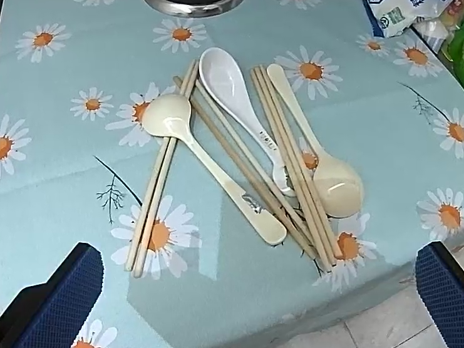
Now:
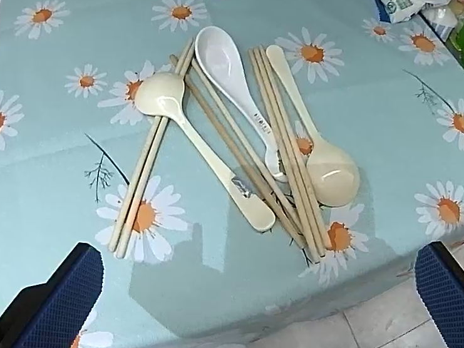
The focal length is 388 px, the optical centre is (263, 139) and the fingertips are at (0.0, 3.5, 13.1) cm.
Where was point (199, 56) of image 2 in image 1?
[203, 77]
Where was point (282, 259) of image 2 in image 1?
[294, 270]
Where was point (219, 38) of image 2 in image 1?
[222, 59]
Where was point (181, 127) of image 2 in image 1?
[190, 146]
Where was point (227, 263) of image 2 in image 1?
[240, 277]
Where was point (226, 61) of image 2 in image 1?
[230, 81]
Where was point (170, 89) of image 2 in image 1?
[176, 110]
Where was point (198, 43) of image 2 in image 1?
[201, 64]
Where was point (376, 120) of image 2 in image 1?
[375, 133]
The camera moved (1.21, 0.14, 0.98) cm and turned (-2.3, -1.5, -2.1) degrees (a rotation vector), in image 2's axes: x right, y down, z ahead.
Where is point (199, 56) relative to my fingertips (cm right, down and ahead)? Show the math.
Same point in image 1: (203, 77)
Lens distortion: small
Corrected for the turn = (203, 77) rotated by (2.3, 1.5, 2.1) degrees = (216, 59)
Disparity in x = 216 − 199 = 17 px
Pixels from centre = 216 − 263 = -47 px
Depth = (focal length × move right − pixels from centre × move ahead) / disparity = (388 × 1.21 − (-47) × 0.98) / 17 = (469.48 − (-46.06)) / 17 = 515.54 / 17 = 30.3 cm
Right of the camera ≈ -5.1 cm
Down from the camera ≈ -6.6 cm
From the fingertips = (right, down, depth) − fingertips = (-5.1, -6.6, 30.3) − (0.0, 3.5, 13.1) = (-5.1, -10.1, 17.2) cm
Would closing now pinch that exact spot? no
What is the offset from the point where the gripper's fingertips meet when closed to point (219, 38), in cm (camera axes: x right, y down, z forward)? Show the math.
Same point in image 1: (222, 59)
Lens distortion: small
Corrected for the turn = (222, 59) rotated by (2.3, 1.5, 2.1) degrees = (235, 42)
Disparity in x = 235 − 219 = 16 px
Pixels from centre = 235 − 263 = -28 px
Depth = (focal length × move right − pixels from centre × move ahead) / disparity = (388 × 1.21 − (-28) × 0.98) / 16 = (469.48 − (-27.44)) / 16 = 496.92 / 16 = 31.1 cm
Right of the camera ≈ -3.6 cm
Down from the camera ≈ -8.3 cm
From the fingertips = (right, down, depth) − fingertips = (-3.6, -8.3, 31.1) − (0.0, 3.5, 13.1) = (-3.6, -11.8, 18.0) cm
Would closing now pinch that exact spot? no
